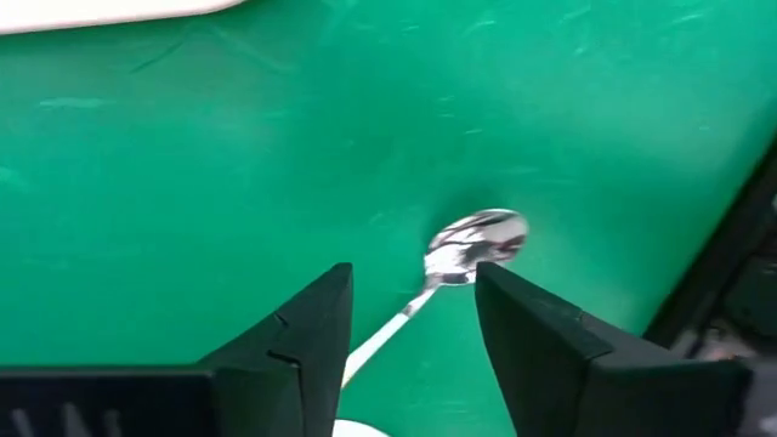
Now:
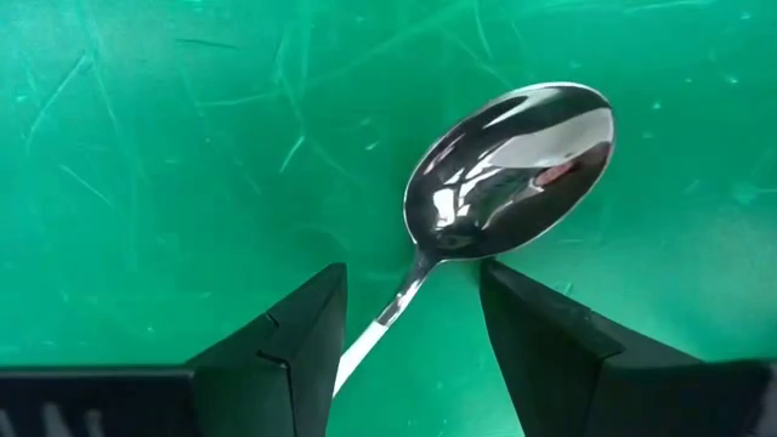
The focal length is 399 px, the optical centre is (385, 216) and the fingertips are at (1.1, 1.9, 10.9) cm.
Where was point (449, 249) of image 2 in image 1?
[449, 277]
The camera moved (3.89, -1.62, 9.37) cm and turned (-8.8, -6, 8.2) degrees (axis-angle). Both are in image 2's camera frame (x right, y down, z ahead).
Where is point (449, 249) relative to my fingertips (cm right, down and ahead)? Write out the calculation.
Same point in image 1: (449, 277)
Lens distortion: small
With the camera's turn undone = (449, 277) rotated by (8.8, 6, -8.2) degrees = (496, 203)
Disparity in x = 496 - 449 = 47 px
Pixels from centre = 496 - 385 = 111 px
Depth = (focal length · move right - pixels from centre · move ahead) / disparity = (399 · 3.89 - 111 · 9.37) / 47 = (1552.11 - 1040.07) / 47 = 512.04 / 47 = 10.9 cm
Right of the camera = (x - centre x) · depth / focal length = (449 - 385) · 10.9 / 399 = 1.7 cm
Down from the camera = (y - centre y) · depth / focal length = (249 - 216) · 10.9 / 399 = 0.9 cm
From the fingertips = (right, down, depth) - fingertips = (1.7, 0.9, 10.9) - (1.1, 1.9, 10.9) = (0.6, -1.0, 0.0) cm
Would the fingertips close on that exact spot? yes
